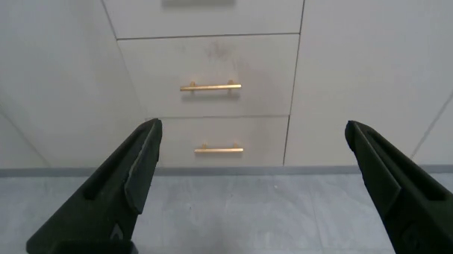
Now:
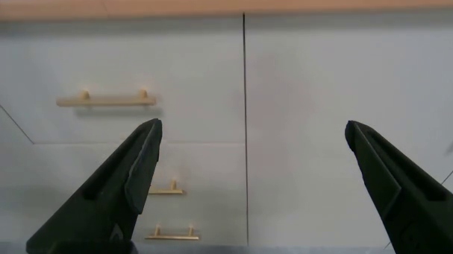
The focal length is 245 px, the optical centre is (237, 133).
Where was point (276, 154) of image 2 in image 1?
[323, 48]
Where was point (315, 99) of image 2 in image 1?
out of view
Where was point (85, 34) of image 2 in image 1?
out of view
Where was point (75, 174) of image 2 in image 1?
[149, 74]
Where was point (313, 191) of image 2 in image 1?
[347, 95]
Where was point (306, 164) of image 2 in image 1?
[345, 61]
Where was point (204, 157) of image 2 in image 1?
[263, 51]
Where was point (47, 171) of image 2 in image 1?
[126, 71]
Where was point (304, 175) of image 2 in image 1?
[342, 74]
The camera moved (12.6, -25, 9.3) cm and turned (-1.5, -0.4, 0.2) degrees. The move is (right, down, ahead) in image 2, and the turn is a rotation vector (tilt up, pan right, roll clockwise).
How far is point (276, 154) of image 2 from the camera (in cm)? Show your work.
In image 1: (323, 48)
Lens distortion: small
With the camera's turn undone = (323, 48) rotated by (1.5, 0.4, -0.2) degrees = (325, 40)
Shift in y = 40 − 154 = -114 px
Pixels from centre = 40 − 133 = -93 px
Depth = (focal length × move down − pixels from centre × move ahead) ÷ shift = (245 × (-25) − (-93) × 9.3) ÷ (-114) = (-6125 − (-864.9)) ÷ (-114) = -5260.1 ÷ (-114) = 46.1 cm
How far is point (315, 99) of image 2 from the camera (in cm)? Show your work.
In image 1: out of view, so can't triangulate
Depth by eye ≈ 36.5 cm
